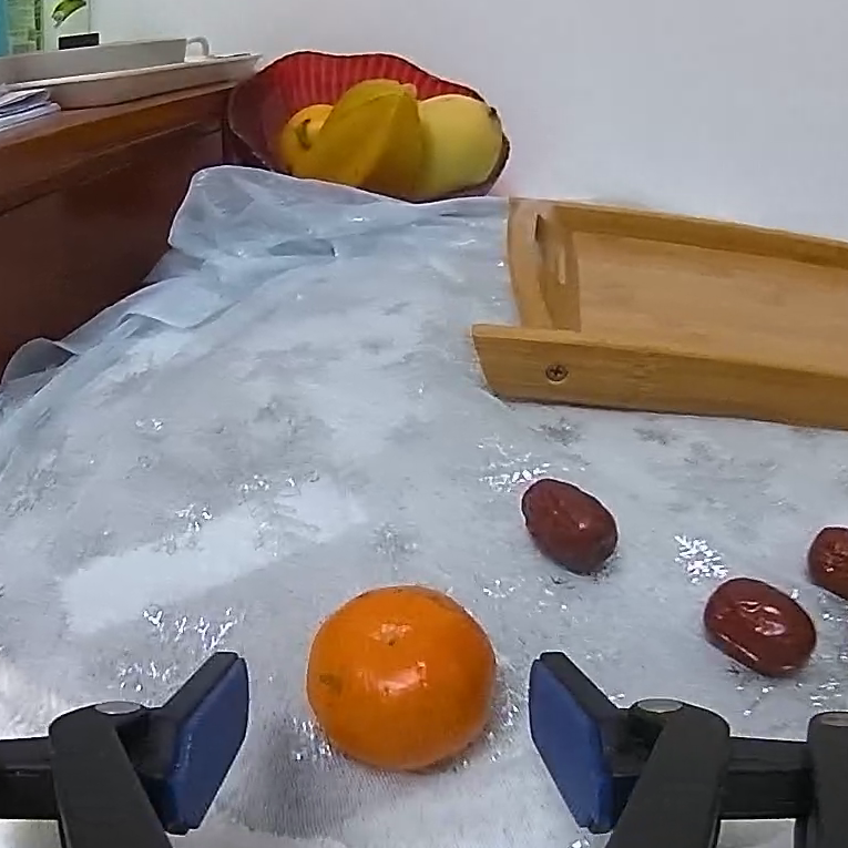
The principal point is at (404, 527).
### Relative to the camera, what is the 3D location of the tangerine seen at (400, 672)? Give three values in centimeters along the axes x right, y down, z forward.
(0.2, 4.2, 16.7)

